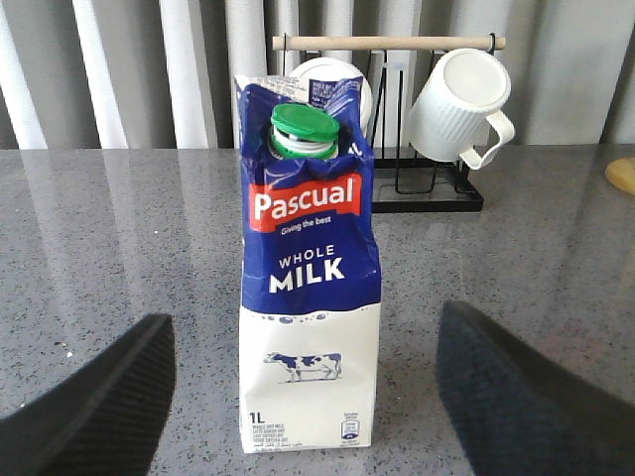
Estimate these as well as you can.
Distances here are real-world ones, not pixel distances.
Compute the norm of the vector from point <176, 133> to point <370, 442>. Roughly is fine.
0.54 m

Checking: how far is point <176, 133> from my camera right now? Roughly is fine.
Close to 0.70 m.

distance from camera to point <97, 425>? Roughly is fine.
I'd say 0.07 m.

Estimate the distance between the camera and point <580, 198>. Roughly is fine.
Maybe 0.59 m.

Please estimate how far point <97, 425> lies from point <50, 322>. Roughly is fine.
Looks like 0.36 m.

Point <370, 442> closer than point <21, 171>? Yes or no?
Yes.

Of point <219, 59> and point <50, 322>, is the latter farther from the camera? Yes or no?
No.

